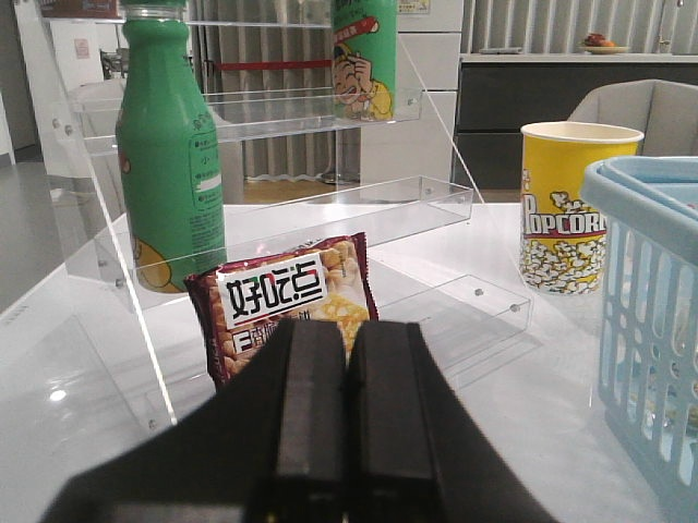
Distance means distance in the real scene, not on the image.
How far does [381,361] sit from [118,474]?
0.05 metres

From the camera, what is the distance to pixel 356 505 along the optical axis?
0.231ft

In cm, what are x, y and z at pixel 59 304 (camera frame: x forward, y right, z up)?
(57.8, -31.1, -7.2)

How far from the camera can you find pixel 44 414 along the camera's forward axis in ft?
1.33

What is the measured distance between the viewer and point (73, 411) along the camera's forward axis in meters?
0.41

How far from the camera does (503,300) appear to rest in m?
0.59

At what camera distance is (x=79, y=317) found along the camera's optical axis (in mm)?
551

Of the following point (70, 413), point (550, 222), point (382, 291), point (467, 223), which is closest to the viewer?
point (70, 413)

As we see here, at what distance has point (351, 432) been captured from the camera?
8.0 cm

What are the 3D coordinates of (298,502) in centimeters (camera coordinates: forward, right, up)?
(6.9, -0.7, -3.4)

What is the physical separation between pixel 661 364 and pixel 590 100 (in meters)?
1.52

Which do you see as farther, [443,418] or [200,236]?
[200,236]

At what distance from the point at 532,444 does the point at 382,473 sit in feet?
1.15

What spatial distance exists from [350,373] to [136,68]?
30.4 cm

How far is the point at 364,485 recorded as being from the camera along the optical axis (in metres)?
0.07

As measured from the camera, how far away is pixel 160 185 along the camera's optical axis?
349 mm

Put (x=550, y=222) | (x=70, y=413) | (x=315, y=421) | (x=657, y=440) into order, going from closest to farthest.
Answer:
(x=315, y=421)
(x=657, y=440)
(x=70, y=413)
(x=550, y=222)

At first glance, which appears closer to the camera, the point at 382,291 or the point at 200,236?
the point at 200,236

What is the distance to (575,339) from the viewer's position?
0.51 meters

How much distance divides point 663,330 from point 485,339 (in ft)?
0.69

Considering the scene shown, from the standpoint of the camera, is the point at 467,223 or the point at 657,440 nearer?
the point at 657,440

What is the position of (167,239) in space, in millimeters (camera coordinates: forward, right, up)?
(359, -122, -1)

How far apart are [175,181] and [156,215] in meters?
0.03
